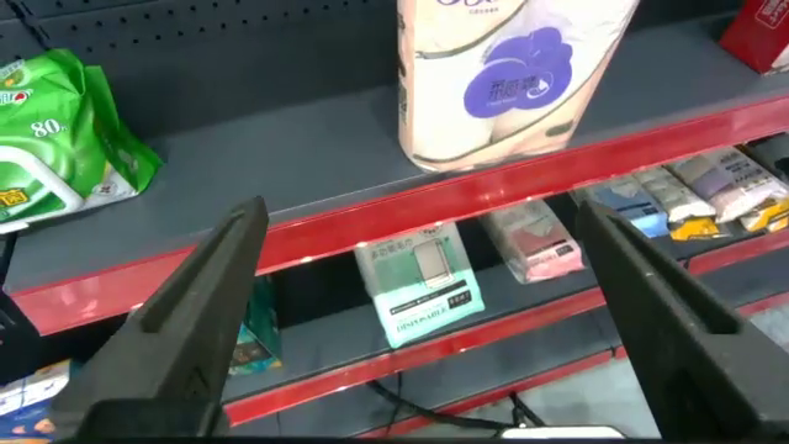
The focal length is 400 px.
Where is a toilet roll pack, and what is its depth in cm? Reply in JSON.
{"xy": [506, 59], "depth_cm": 26.2}
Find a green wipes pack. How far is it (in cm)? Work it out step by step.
Position in the image: (78, 165)
Edge pixels: (40, 57), (84, 209)
Span in the image = sqrt((84 - 40)**2 + (209 - 57)**2) = 158 px
Real span ~ 10.9 cm
Depth = focal length * real span / span in the image = 400 * 10.9 / 158 = 27.6 cm
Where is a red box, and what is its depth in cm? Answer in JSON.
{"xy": [755, 41], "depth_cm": 41.2}
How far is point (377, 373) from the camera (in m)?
0.67
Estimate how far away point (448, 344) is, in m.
0.68
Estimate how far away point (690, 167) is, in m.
0.85
